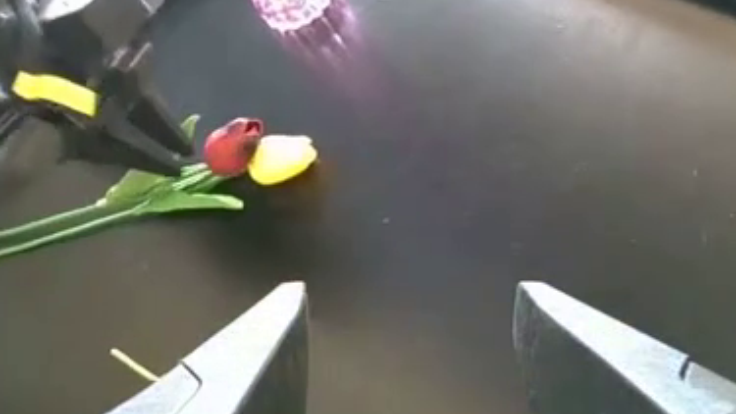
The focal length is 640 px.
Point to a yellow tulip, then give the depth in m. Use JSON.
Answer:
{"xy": [285, 157], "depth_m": 0.456}

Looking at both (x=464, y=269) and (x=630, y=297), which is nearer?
(x=630, y=297)

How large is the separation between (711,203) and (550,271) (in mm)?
95

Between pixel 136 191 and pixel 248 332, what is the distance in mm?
455

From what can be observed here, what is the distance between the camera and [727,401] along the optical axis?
0.07 metres

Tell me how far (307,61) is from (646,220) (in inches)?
11.60

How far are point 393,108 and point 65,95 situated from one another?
218 mm

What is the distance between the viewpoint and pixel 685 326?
1.067 feet

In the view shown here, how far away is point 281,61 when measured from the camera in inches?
21.10

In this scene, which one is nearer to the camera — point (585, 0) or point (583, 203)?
point (583, 203)

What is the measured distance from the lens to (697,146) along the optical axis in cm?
37.0

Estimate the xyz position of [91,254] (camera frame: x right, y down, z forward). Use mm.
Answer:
(-220, 37, 505)

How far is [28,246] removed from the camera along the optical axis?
537 mm

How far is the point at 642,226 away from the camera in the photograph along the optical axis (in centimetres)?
35.9

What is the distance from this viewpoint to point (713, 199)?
1.155 feet

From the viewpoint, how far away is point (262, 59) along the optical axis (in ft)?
1.79

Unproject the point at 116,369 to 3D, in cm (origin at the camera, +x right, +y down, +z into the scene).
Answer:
(-17.4, 11.3, 44.1)

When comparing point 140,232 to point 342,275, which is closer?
point 342,275
